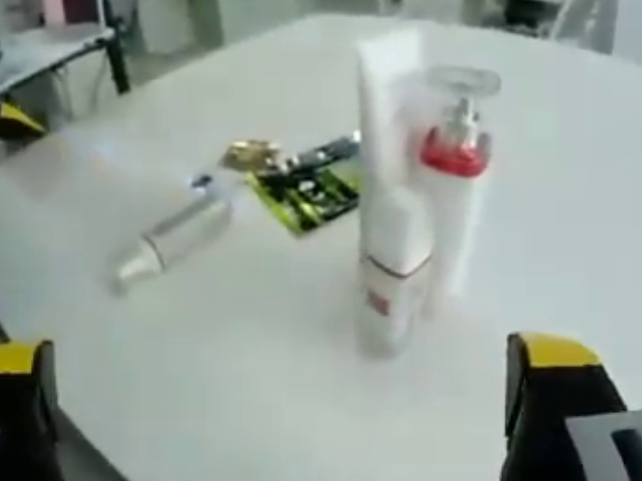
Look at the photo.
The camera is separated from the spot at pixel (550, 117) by 20 in.
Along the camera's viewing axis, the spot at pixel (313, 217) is 14 in out.
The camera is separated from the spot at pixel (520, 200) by 14 in.
